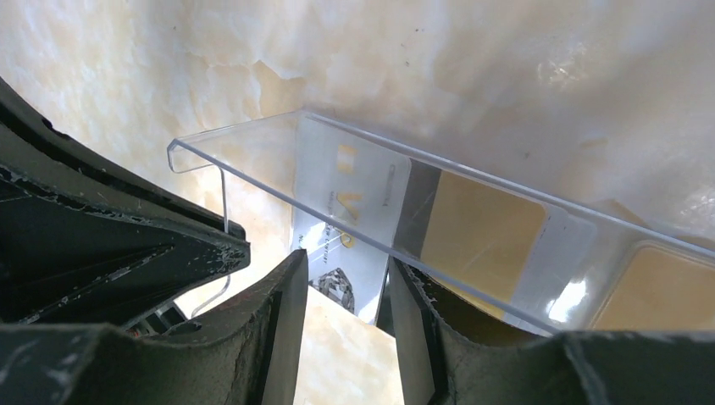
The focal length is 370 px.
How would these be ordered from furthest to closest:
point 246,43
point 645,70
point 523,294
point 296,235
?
point 296,235 > point 246,43 > point 523,294 > point 645,70

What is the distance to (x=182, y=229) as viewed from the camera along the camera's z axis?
13.4 cm

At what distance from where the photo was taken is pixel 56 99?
30.5cm

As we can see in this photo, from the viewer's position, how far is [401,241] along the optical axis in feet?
0.51

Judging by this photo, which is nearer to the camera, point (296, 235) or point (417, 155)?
point (417, 155)

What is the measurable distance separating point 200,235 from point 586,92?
0.14m

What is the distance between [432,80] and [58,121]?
13.66 inches

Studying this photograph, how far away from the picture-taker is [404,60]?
130mm

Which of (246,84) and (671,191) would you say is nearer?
(671,191)

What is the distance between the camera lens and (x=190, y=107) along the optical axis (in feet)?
0.68

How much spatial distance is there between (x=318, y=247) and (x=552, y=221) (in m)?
0.11

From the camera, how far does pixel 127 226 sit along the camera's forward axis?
121mm

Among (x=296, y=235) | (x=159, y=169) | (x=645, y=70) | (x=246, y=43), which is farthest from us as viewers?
(x=159, y=169)

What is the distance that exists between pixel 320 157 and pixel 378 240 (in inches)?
1.79

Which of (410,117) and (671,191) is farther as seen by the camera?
(410,117)

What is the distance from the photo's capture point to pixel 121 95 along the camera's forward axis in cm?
24.5

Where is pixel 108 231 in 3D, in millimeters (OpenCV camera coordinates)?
(-81, 9, 118)

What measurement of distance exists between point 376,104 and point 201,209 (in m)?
0.08

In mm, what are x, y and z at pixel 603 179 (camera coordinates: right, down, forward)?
(74, -7, 109)

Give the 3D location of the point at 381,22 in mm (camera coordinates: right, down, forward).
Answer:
(9, -64, 129)

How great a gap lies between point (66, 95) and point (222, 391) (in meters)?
0.34

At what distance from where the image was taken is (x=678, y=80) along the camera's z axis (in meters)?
0.09

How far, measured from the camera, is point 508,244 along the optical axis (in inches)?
5.24
